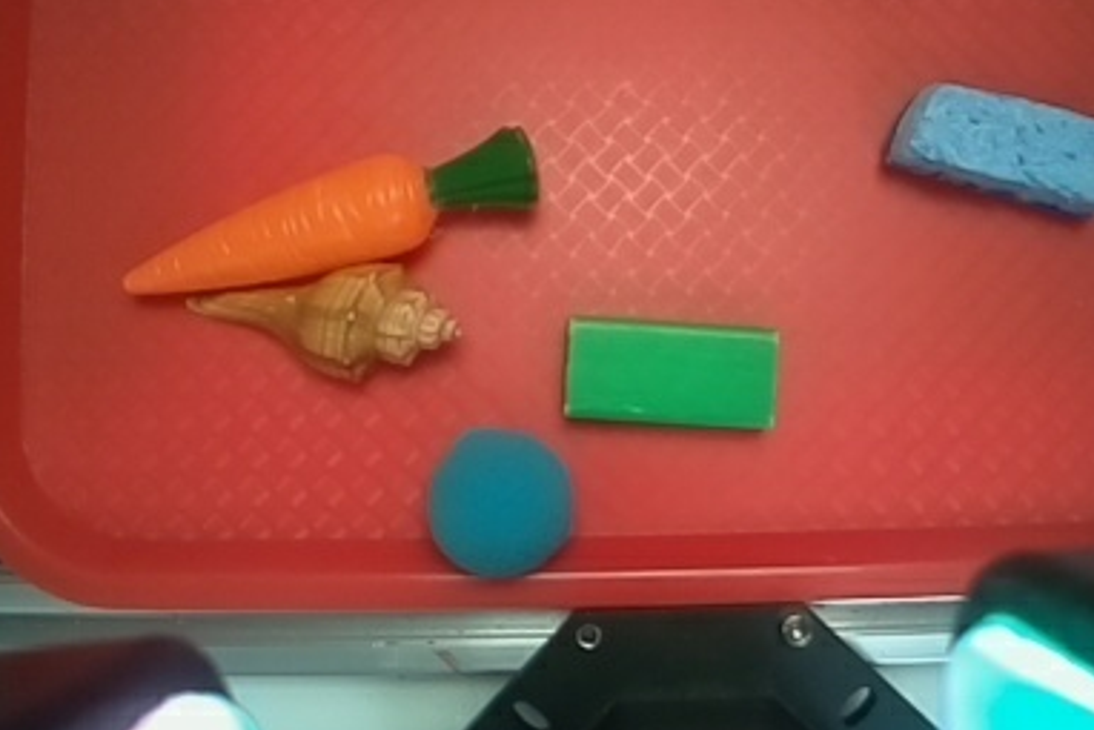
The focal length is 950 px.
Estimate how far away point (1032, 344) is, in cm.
29.0
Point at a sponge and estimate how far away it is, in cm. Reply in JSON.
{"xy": [1046, 156], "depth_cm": 27.4}
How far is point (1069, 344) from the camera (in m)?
0.29
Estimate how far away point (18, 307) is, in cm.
28.6
